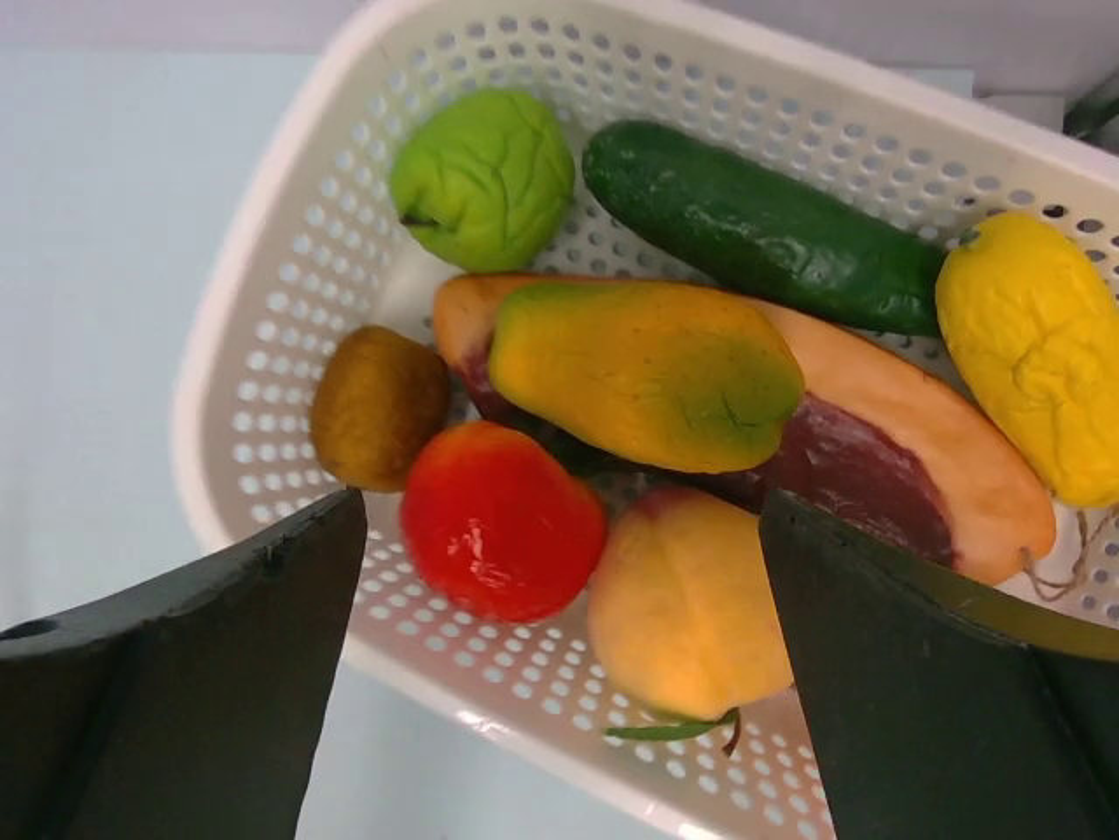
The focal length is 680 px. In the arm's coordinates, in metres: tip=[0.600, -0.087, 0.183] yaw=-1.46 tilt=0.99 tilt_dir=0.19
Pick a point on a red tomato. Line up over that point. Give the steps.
Red tomato: pixel (499, 520)
Going straight down, the gripper lands at: (601, 489)
Error right in the image ≈ -0.034 m
Error up in the image ≈ -0.010 m
Image right, in the arm's axes = (cos(yaw), sin(yaw)) = (cos(-1.46), sin(-1.46)) = (0.111, -0.994)
Image up, in the arm's axes = (-sin(yaw), cos(yaw)) = (0.994, 0.111)
Move = error right × image right + error up × image up = -0.034 × (0.111, -0.994) + (-0.010) × (0.994, 0.111) = (-0.014, 0.033) m
Target = tip + move = (0.600, -0.087) + (-0.014, 0.033) = (0.586, -0.054) m
Distance to move = √((-0.014)² + 0.033²) = 0.036 m
Lined up before moving (within 0.02 m)? 0.036 ≥ 0.02, so no
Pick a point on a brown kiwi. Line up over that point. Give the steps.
Brown kiwi: pixel (376, 406)
Going straight down, the gripper lands at: (601, 489)
Error right in the image ≈ -0.090 m
Error up in the image ≈ 0.034 m
Image right, in the arm's axes = (cos(yaw), sin(yaw)) = (cos(-1.46), sin(-1.46)) = (0.111, -0.994)
Image up, in the arm's axes = (-sin(yaw), cos(yaw)) = (0.994, 0.111)
Move = error right × image right + error up × image up = -0.090 × (0.111, -0.994) + 0.034 × (0.994, 0.111) = (0.024, 0.093) m
Target = tip + move = (0.600, -0.087) + (0.024, 0.093) = (0.624, 0.006) m
Distance to move = √(0.024² + 0.093²) = 0.096 m
Lined up before moving (within 0.02 m)? 0.096 ≥ 0.02, so no
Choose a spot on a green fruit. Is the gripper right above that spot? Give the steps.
Green fruit: pixel (485, 175)
Going straight down, the gripper lands at: (601, 489)
Error right in the image ≈ -0.039 m
Error up in the image ≈ 0.117 m
Image right, in the arm's axes = (cos(yaw), sin(yaw)) = (cos(-1.46), sin(-1.46)) = (0.111, -0.994)
Image up, in the arm's axes = (-sin(yaw), cos(yaw)) = (0.994, 0.111)
Move = error right × image right + error up × image up = -0.039 × (0.111, -0.994) + 0.117 × (0.994, 0.111) = (0.112, 0.052) m
Target = tip + move = (0.600, -0.087) + (0.112, 0.052) = (0.712, -0.035) m
Distance to move = √(0.112² + 0.052²) = 0.123 m
Lined up (within 0.02 m)? 0.123 ≥ 0.02, so no
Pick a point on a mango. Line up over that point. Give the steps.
Mango: pixel (647, 371)
Going straight down, the gripper lands at: (601, 489)
Error right in the image ≈ 0.020 m
Error up in the image ≈ 0.041 m
Image right, in the arm's axes = (cos(yaw), sin(yaw)) = (cos(-1.46), sin(-1.46)) = (0.111, -0.994)
Image up, in the arm's axes = (-sin(yaw), cos(yaw)) = (0.994, 0.111)
Move = error right × image right + error up × image up = 0.020 × (0.111, -0.994) + 0.041 × (0.994, 0.111) = (0.043, -0.015) m
Target = tip + move = (0.600, -0.087) + (0.043, -0.015) = (0.643, -0.102) m
Distance to move = √(0.043² + (-0.015)²) = 0.046 m
Lined up before moving (within 0.02 m)? 0.046 ≥ 0.02, so no
